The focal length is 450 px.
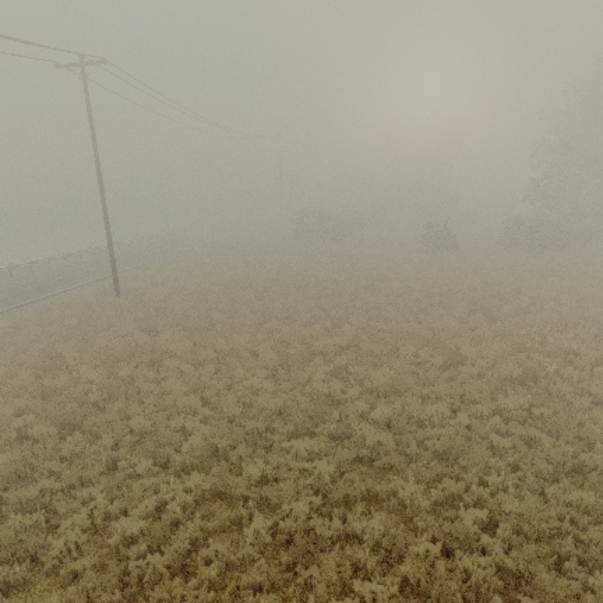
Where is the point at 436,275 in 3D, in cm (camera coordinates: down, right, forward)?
(-153, 850, 2828)

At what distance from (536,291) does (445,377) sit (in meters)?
12.0

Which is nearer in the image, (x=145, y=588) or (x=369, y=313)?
(x=145, y=588)

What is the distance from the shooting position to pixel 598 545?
6.95 meters

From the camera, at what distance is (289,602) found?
21.6ft

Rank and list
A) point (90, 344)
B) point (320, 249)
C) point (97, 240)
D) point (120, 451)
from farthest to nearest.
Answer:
1. point (97, 240)
2. point (320, 249)
3. point (90, 344)
4. point (120, 451)

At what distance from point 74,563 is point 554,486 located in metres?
8.83

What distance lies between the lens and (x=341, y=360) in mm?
14950

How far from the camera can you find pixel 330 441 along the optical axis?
10.9m

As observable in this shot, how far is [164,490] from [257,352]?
26.1ft

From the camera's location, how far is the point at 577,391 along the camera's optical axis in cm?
1260

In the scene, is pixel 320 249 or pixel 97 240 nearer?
pixel 320 249

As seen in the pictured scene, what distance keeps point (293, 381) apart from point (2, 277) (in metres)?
30.1

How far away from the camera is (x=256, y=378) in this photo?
551 inches

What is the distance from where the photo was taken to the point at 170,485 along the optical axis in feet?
29.4

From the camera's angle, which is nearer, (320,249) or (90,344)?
(90,344)

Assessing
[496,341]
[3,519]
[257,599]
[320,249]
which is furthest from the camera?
[320,249]

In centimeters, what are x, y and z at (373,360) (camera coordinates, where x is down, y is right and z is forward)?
(206, 245, 1506)

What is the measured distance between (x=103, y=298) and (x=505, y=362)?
2207cm

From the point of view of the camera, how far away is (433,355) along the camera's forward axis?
48.6 feet

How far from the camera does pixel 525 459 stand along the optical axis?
9.05 m
